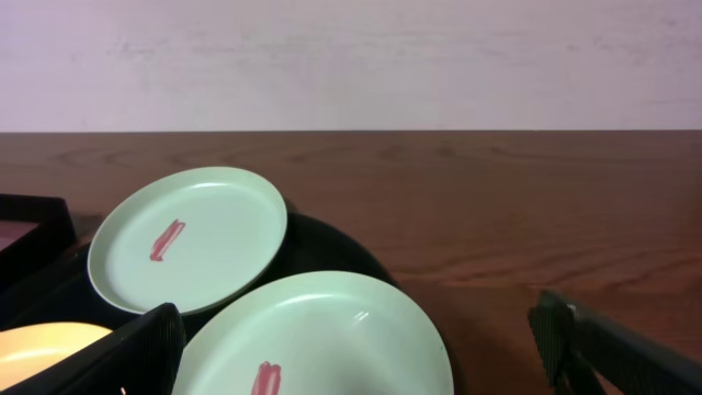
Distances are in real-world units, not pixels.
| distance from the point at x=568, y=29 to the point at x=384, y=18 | 0.26 m. |
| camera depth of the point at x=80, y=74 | 0.60 m. |
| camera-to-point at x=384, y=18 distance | 0.51 m. |
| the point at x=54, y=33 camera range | 0.57 m. |
